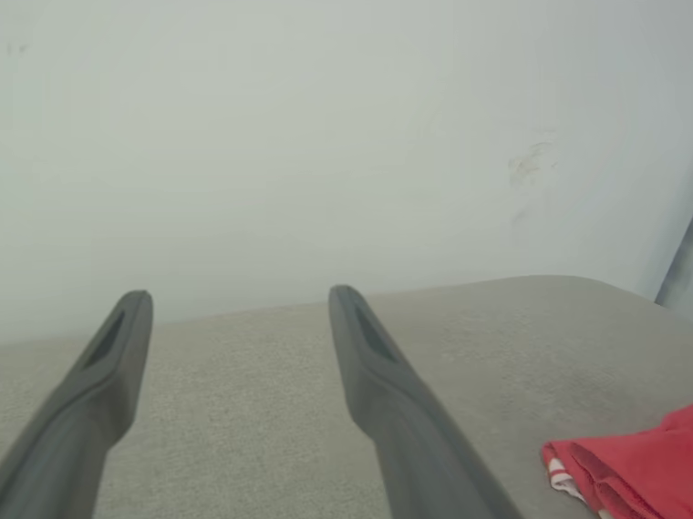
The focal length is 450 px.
Q1. Is point (592, 285) in excess of 30 centimeters from the lens? Yes or no?
A1. yes

Q2. Which of the two, point (252, 418) or point (592, 89), is further from the camera? Answer in a sentence.
A2. Point (592, 89) is farther.

Q3. Point (232, 53) is how far from point (252, 418) (cm)? Answer in a sentence.
A3. I'd say 41.8 centimeters.

Q4. Is point (284, 499) at a shallower depth than point (232, 53)? Yes or no?
A4. yes

Q5. Estimate how far from the lens point (283, 250) is. In cm, please. Answer in a sentence.
A5. It's roughly 65.0 centimeters from the lens.

Q6. how far is point (412, 177) from point (592, 285) in real life
In cm, please. Tell me briefly.
A6. 28.7 centimeters

Q7. Tell me the distance from the viewpoint to point (412, 177). In cm, please. Tell me briefly.
A7. 70.8 centimeters, roughly.

